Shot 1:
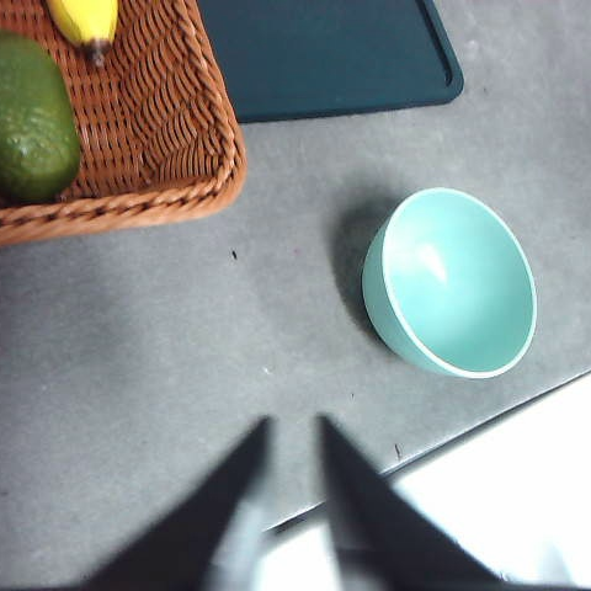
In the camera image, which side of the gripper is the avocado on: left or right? left
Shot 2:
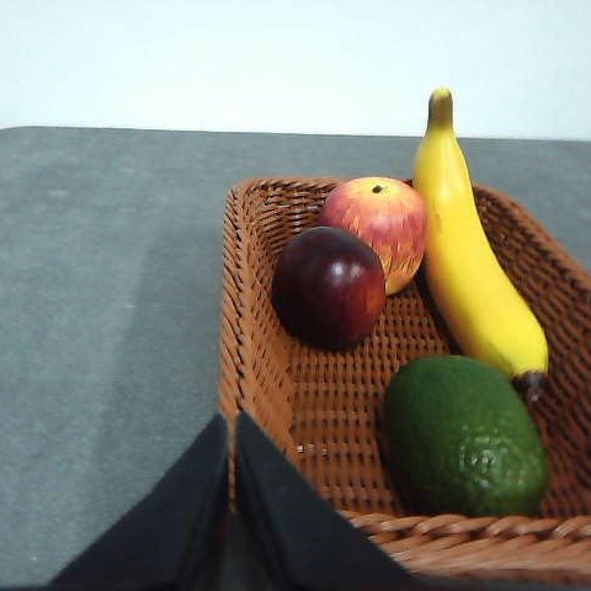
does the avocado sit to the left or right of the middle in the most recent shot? right
